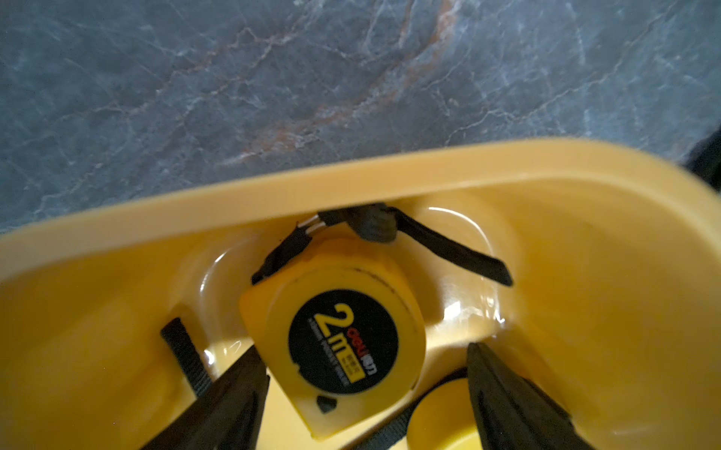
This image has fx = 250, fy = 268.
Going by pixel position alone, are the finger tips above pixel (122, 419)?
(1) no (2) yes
2
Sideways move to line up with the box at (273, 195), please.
1.3 cm to the left
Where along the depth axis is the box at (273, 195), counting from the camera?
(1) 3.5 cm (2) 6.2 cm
1
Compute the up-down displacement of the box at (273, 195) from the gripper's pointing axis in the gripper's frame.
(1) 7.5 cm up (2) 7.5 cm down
1
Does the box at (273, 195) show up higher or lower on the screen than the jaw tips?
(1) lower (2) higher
2
